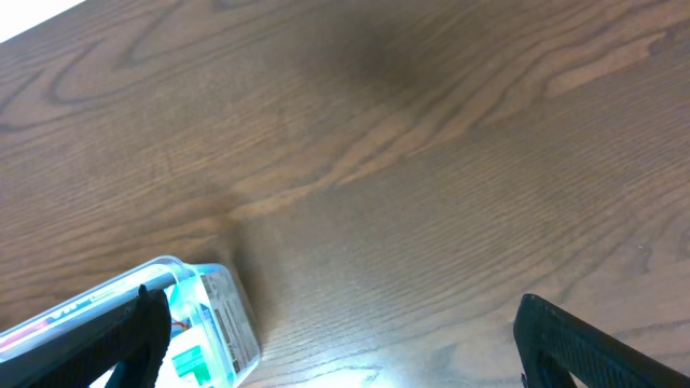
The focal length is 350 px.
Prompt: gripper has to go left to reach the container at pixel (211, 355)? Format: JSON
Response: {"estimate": true}

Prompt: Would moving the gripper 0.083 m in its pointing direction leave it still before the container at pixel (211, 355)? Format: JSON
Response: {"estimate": true}

